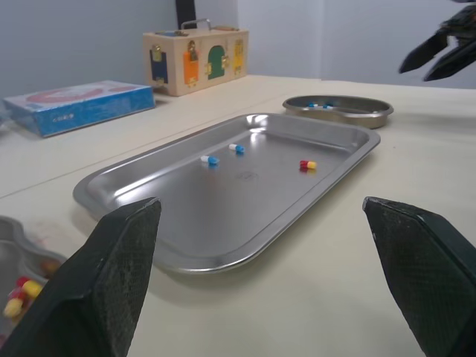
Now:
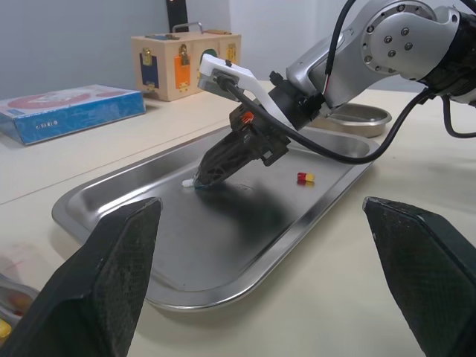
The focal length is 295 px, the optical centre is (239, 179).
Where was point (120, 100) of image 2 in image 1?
[131, 94]
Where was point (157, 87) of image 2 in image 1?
[166, 82]
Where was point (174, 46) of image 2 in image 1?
[183, 42]
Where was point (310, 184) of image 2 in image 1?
[312, 171]
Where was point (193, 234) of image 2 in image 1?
[200, 214]
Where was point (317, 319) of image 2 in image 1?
[311, 285]
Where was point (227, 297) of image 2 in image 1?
[229, 263]
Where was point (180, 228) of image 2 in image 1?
[188, 209]
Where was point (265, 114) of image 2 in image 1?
moved
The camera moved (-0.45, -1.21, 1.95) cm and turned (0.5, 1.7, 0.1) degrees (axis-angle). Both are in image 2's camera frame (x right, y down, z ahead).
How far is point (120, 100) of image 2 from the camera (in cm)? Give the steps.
Same point in image 1: (131, 94)
Lens distortion: small
With the camera's turn undone = (131, 94) rotated by (-0.5, -1.7, -0.1) degrees = (121, 96)
Parallax in y = 96 − 100 = -4 px, too small to triangulate
Depth ≈ 56.8 cm
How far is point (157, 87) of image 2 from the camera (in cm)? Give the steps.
Same point in image 1: (166, 82)
Lens distortion: small
With the camera's turn undone = (166, 82) rotated by (-0.5, -1.7, -0.1) degrees = (157, 84)
Parallax in y = 84 − 87 = -3 px, too small to triangulate
Depth ≈ 66.9 cm
